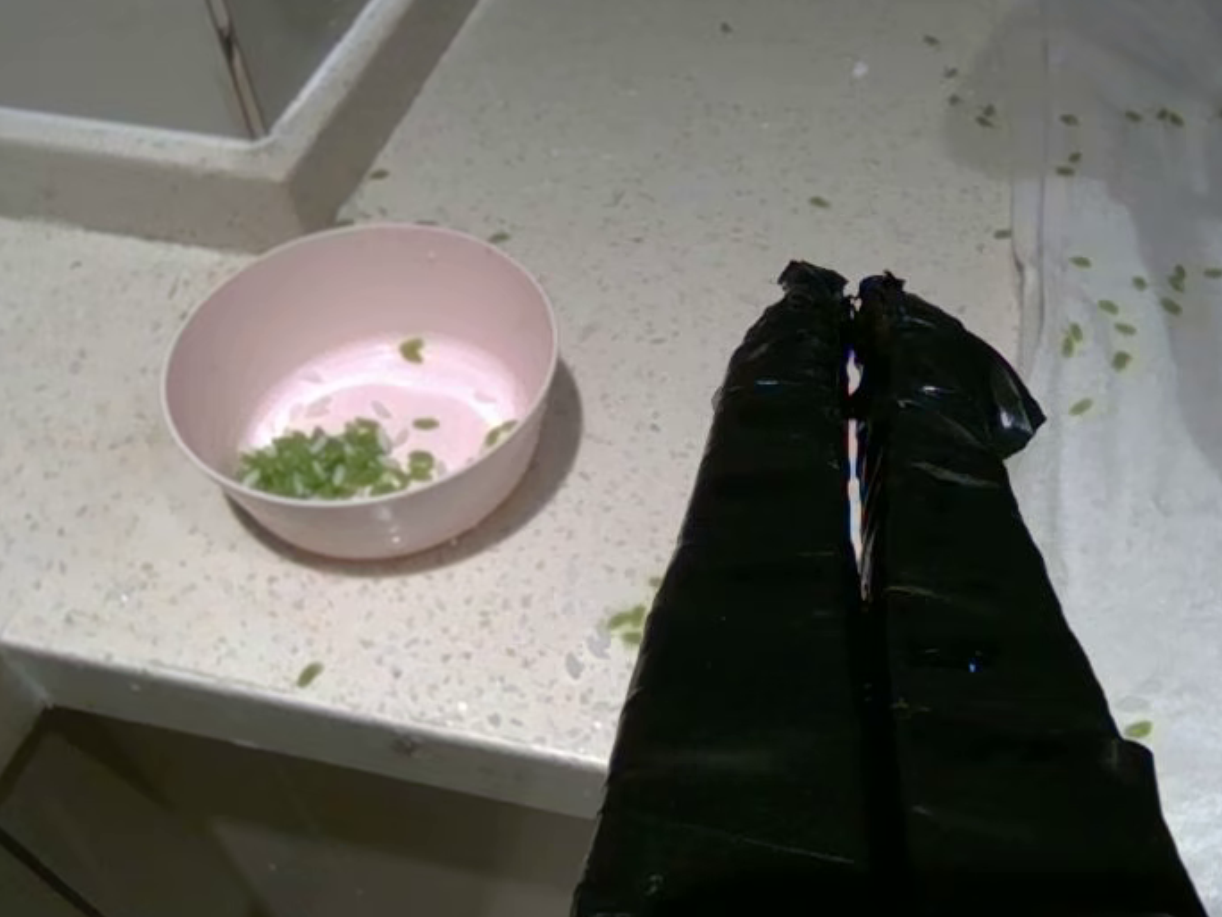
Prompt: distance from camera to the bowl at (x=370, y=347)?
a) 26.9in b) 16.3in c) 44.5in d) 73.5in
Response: b

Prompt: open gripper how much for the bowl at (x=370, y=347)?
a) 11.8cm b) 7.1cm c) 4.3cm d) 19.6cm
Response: a

